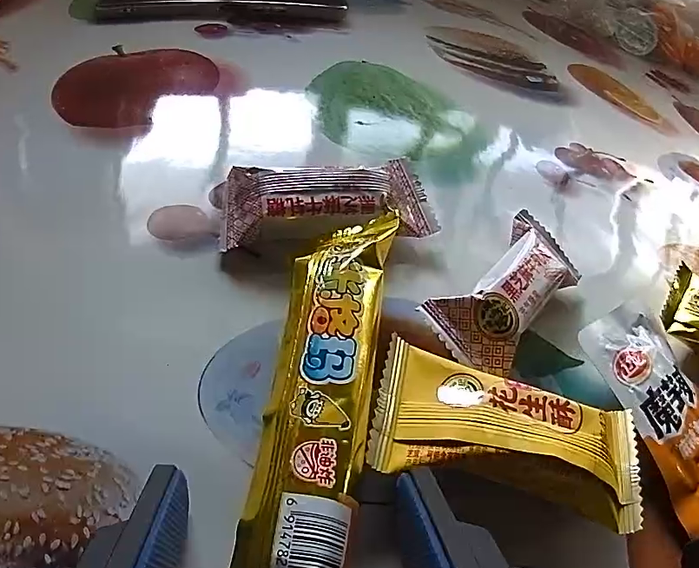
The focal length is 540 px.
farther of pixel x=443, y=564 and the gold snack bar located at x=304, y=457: The gold snack bar located at x=304, y=457.
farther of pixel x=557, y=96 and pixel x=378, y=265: Pixel x=557, y=96.
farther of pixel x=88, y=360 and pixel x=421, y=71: Pixel x=421, y=71.
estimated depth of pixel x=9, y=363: 5.1 inches.
